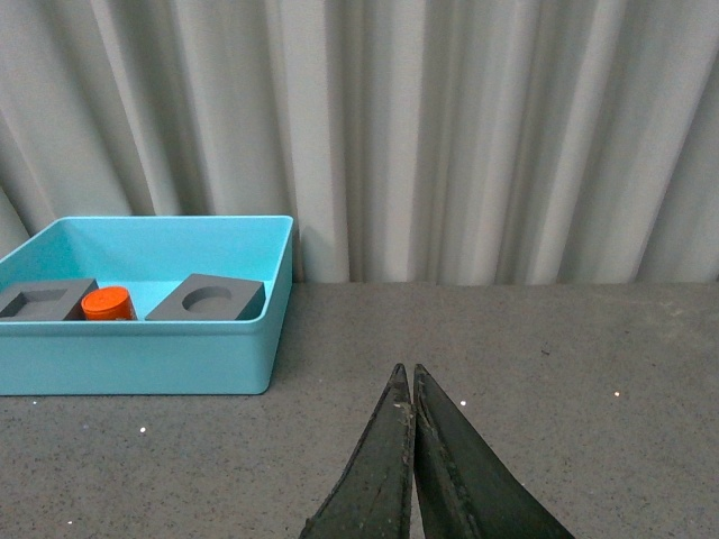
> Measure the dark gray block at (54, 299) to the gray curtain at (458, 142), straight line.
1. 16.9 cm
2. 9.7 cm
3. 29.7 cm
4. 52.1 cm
4. 52.1 cm
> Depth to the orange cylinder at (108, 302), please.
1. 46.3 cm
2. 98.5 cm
1. 46.3 cm
